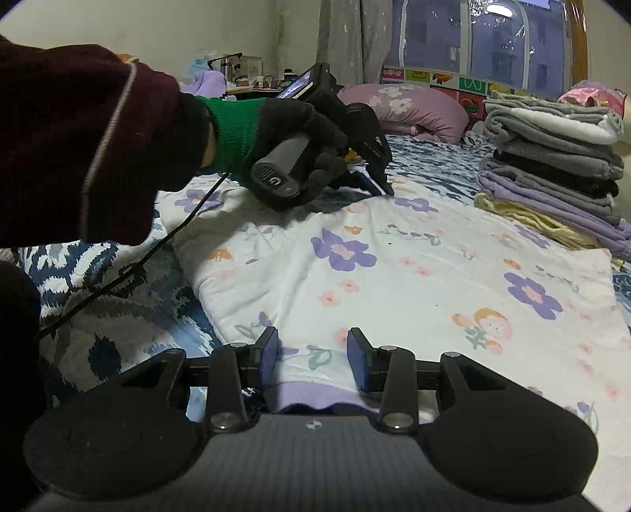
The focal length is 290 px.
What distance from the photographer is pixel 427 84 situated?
138.4 cm

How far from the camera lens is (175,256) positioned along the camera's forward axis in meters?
0.23

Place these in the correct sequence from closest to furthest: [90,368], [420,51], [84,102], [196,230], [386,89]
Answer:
[84,102] < [90,368] < [196,230] < [386,89] < [420,51]

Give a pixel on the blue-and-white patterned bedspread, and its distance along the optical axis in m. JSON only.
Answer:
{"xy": [118, 283], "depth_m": 0.193}

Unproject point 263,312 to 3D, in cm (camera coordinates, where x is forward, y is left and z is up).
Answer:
(15.5, 2.6, -2.4)

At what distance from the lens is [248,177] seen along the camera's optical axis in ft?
0.75

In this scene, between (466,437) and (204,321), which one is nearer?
(466,437)

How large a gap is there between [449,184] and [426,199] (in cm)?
16.9

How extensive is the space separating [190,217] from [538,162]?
461 millimetres

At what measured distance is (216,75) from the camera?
1.447 ft

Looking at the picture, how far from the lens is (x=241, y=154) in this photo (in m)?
0.21

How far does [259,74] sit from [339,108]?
2074mm

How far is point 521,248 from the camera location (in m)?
0.24

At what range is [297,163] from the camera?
23.0cm

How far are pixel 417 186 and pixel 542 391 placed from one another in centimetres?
32.6

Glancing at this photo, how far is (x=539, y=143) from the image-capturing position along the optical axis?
0.30 metres

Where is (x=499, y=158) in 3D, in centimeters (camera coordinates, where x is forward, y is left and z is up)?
(36.6, -29.1, 16.9)
